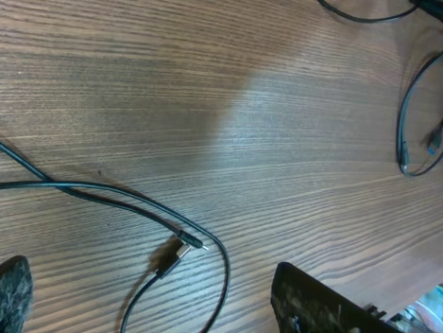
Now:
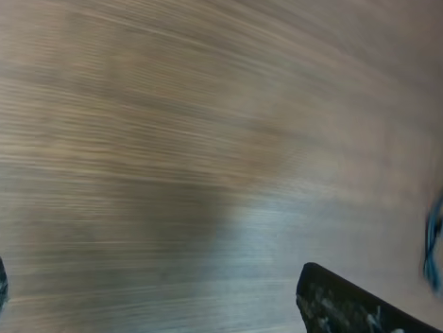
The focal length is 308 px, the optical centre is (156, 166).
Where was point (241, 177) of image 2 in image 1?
[188, 51]
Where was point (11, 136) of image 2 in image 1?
out of view
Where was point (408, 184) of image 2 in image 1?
[385, 58]
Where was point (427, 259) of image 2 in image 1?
[395, 140]
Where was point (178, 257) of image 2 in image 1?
[118, 152]
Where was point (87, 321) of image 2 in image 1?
[14, 231]
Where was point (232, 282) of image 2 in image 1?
[187, 176]
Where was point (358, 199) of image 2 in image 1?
[329, 77]
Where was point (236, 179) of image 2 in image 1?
[182, 54]
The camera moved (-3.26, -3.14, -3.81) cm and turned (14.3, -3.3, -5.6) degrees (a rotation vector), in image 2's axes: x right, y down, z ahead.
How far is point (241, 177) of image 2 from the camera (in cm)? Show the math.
In image 1: (188, 51)
Lens distortion: small
With the camera's turn undone = (188, 51) rotated by (-14.3, 3.3, 5.6) degrees = (211, 136)
Parallax in y = 136 − 177 = -41 px
Pixels from centre = 136 − 166 = -30 px
Depth = (focal length × move down − pixels from centre × move ahead) ÷ parallax = (308 × (-3.14) − (-30) × (-3.81)) ÷ (-41) = (-967.12 − 114.3) ÷ (-41) = -1081.42 ÷ (-41) = 26.4 cm
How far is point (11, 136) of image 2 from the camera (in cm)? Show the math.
In image 1: out of view, so can't triangulate
Depth by eye ≈ 18.5 cm
